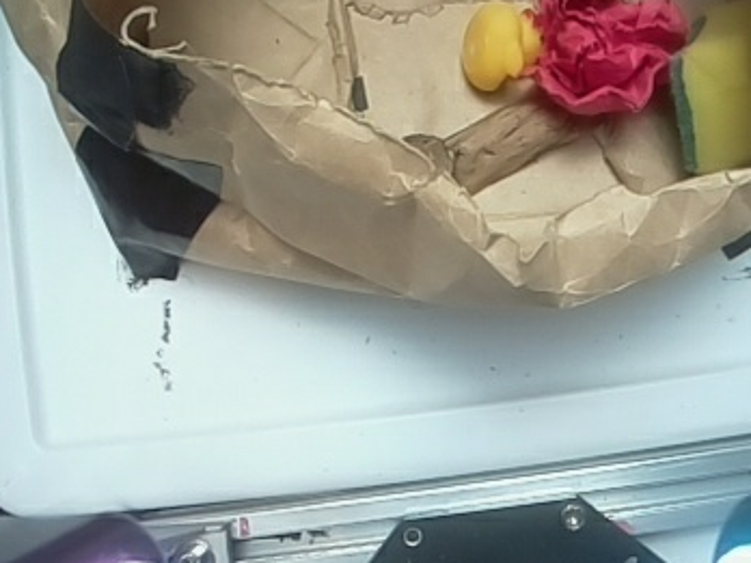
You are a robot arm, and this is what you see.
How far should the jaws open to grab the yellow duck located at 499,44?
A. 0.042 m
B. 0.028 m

B

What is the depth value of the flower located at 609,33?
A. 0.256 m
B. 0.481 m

A

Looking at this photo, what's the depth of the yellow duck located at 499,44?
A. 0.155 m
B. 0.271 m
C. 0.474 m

B

